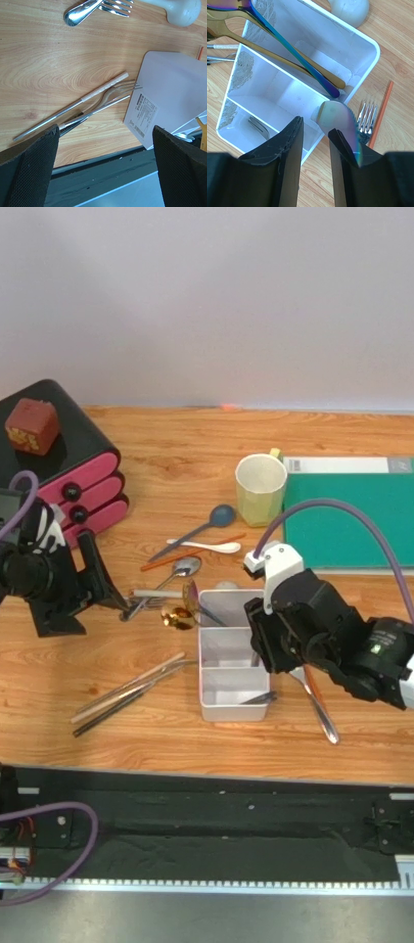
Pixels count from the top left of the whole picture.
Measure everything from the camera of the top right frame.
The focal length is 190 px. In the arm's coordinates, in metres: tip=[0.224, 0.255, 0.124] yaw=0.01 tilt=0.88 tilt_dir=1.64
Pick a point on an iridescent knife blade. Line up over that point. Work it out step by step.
Iridescent knife blade: at (342, 123)
Going straight down, the gripper lands at: (323, 112)
Offset right in the picture ≈ 0.019 m
Offset up in the picture ≈ 0.003 m
Picture right, in the arm's axes = (cos(yaw), sin(yaw)) = (cos(0.01), sin(0.01)) = (1.000, 0.010)
Picture up, in the arm's axes = (-sin(yaw), cos(yaw)) = (-0.010, 1.000)
Move = offset right · picture right + offset up · picture up = 0.019 · (1.000, 0.010) + 0.003 · (-0.010, 1.000) = (0.019, 0.003) m
Target = tip + move = (0.224, 0.255) + (0.019, 0.003) = (0.243, 0.258) m
Distance to move = √(0.019² + 0.003²) = 0.019 m
Lined up before moving (within 0.02 m)? 0.019 < 0.02, so yes
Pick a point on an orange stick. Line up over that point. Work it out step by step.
Orange stick: at (381, 111)
Going straight down, the gripper lands at: (323, 112)
Offset right in the picture ≈ 0.077 m
Offset up in the picture ≈ 0.001 m
Picture right, in the arm's axes = (cos(yaw), sin(yaw)) = (cos(0.01), sin(0.01)) = (1.000, 0.010)
Picture up, in the arm's axes = (-sin(yaw), cos(yaw)) = (-0.010, 1.000)
Move = offset right · picture right + offset up · picture up = 0.077 · (1.000, 0.010) + 0.001 · (-0.010, 1.000) = (0.077, 0.002) m
Target = tip + move = (0.224, 0.255) + (0.077, 0.002) = (0.301, 0.257) m
Distance to move = √(0.077² + 0.002²) = 0.077 m
Lined up before moving (within 0.02 m)? 0.077 ≥ 0.02, so no
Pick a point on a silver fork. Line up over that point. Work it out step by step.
Silver fork: at (256, 126)
Going straight down, the gripper lands at: (323, 112)
Offset right in the picture ≈ -0.092 m
Offset up in the picture ≈ -0.019 m
Picture right, in the arm's axes = (cos(yaw), sin(yaw)) = (cos(0.01), sin(0.01)) = (1.000, 0.010)
Picture up, in the arm's axes = (-sin(yaw), cos(yaw)) = (-0.010, 1.000)
Move = offset right · picture right + offset up · picture up = -0.092 · (1.000, 0.010) + (-0.019) · (-0.010, 1.000) = (-0.092, -0.020) m
Target = tip + move = (0.224, 0.255) + (-0.092, -0.020) = (0.132, 0.235) m
Distance to move = √((-0.092)² + (-0.020)²) = 0.094 m
Lined up before moving (within 0.02 m)? 0.094 ≥ 0.02, so no
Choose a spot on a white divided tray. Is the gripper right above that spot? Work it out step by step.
White divided tray: at (360, 43)
Going straight down, the gripper lands at: (323, 112)
Offset right in the picture ≈ 0.033 m
Offset up in the picture ≈ 0.057 m
Picture right, in the arm's axes = (cos(yaw), sin(yaw)) = (cos(0.01), sin(0.01)) = (1.000, 0.010)
Picture up, in the arm's axes = (-sin(yaw), cos(yaw)) = (-0.010, 1.000)
Move = offset right · picture right + offset up · picture up = 0.033 · (1.000, 0.010) + 0.057 · (-0.010, 1.000) = (0.032, 0.057) m
Target = tip + move = (0.224, 0.255) + (0.032, 0.057) = (0.256, 0.312) m
Distance to move = √(0.032² + 0.057²) = 0.065 m
Lined up (within 0.02 m)? 0.065 ≥ 0.02, so no
